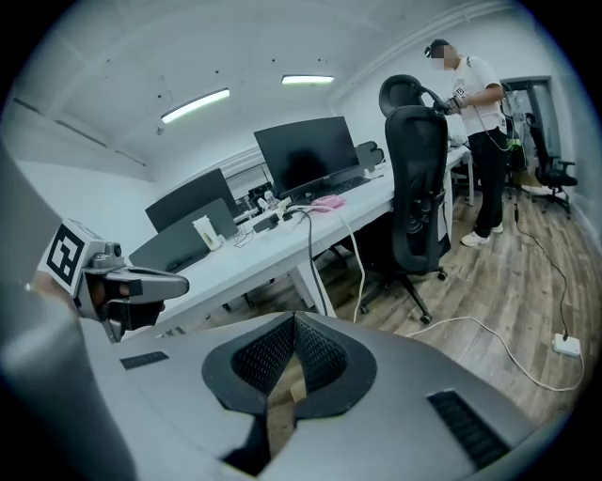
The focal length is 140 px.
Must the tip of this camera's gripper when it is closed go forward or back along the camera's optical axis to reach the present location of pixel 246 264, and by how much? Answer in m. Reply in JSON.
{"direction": "forward", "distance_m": 0.247}

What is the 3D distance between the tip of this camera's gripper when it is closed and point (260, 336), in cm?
4.3

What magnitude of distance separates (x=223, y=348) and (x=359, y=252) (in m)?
0.74

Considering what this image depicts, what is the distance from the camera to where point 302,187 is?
760 mm

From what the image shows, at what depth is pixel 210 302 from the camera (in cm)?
32.2

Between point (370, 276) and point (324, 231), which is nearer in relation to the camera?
point (324, 231)

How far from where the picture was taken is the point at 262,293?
1496mm

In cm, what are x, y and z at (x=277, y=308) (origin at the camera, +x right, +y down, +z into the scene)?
(-20.3, 62.5, 121.0)

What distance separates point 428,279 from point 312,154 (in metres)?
1.16

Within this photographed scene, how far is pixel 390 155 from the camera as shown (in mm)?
332

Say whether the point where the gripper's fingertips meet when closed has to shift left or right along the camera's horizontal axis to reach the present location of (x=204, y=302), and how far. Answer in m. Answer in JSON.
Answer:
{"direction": "left", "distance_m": 0.240}

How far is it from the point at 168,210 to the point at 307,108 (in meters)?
4.07

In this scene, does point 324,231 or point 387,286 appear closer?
point 324,231

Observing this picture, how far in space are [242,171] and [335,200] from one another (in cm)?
351.0

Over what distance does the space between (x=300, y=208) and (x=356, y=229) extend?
0.686 ft

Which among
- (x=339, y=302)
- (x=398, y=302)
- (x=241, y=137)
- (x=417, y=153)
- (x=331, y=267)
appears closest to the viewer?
(x=417, y=153)

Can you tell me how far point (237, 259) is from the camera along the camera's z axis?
16.39 inches

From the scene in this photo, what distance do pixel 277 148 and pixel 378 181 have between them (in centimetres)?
56.4

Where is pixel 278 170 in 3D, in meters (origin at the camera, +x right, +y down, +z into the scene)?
(-0.105, -0.361, 0.684)

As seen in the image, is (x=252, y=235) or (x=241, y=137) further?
(x=241, y=137)

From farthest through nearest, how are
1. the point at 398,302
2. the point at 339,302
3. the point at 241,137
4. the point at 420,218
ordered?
the point at 241,137 → the point at 339,302 → the point at 398,302 → the point at 420,218

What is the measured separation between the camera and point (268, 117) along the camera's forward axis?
272.4 centimetres

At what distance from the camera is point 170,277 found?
0.14 meters

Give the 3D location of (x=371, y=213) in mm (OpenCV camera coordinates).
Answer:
(238, -88, 436)

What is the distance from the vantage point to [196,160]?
2.48 metres

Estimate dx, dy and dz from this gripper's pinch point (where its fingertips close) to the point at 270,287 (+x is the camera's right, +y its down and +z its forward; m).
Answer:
(-0.323, 0.483, 1.453)

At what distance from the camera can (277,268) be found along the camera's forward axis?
0.37 m
